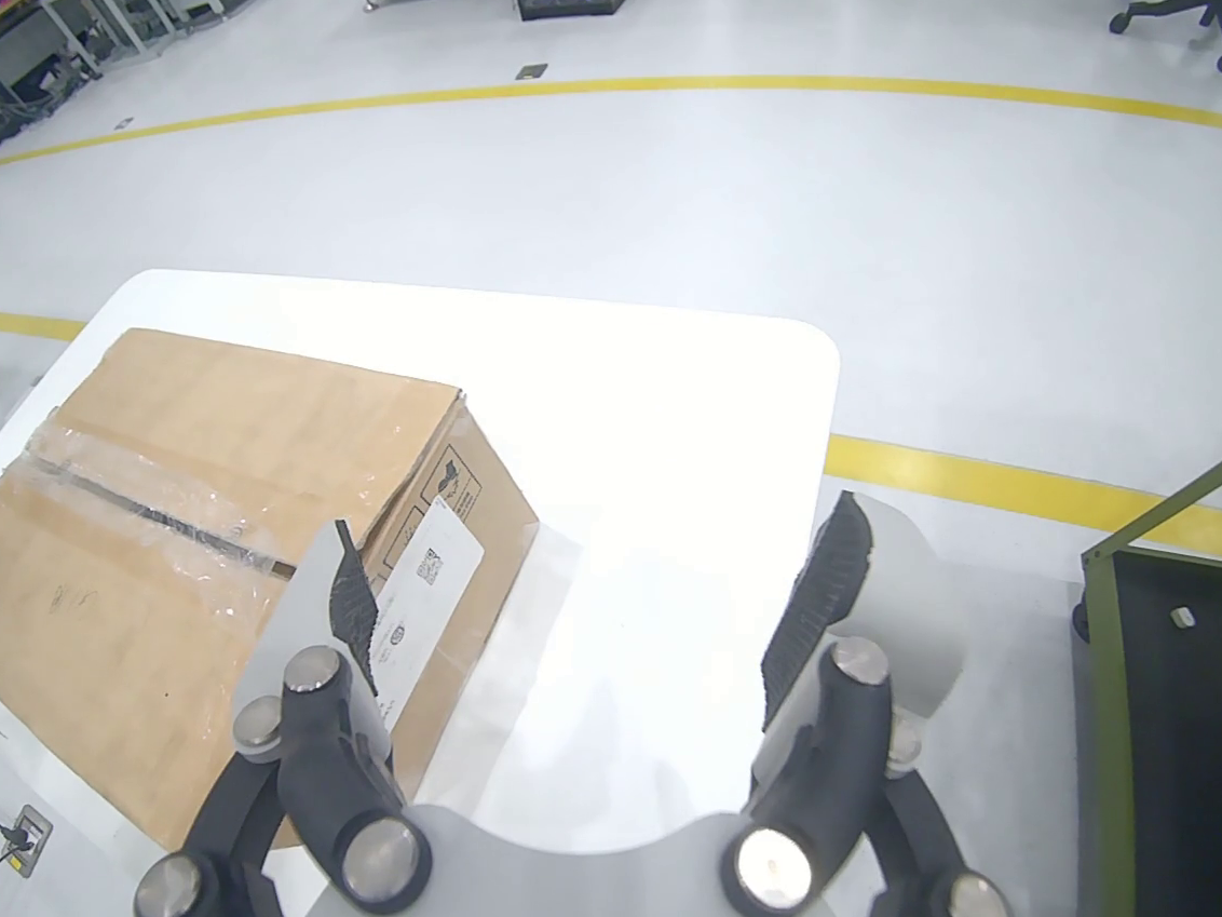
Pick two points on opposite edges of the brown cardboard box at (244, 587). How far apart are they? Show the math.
Actual size ≈ 25.1 cm
Edge pixels: (85, 779), (417, 380)
Size in the image = √((417 - 85)² + (779 - 380)²) = 519 px
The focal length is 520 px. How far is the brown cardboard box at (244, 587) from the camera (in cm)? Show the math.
Depth = focal length × actual size / size in the image = 520 × 25.1 / 519 = 25.1 cm
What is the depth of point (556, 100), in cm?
196.4
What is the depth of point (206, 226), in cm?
195.1
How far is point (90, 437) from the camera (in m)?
0.336
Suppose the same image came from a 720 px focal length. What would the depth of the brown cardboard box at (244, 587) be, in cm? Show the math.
Depth = focal length × actual size / size in the image = 720 × 25.1 / 519 = 34.8 cm
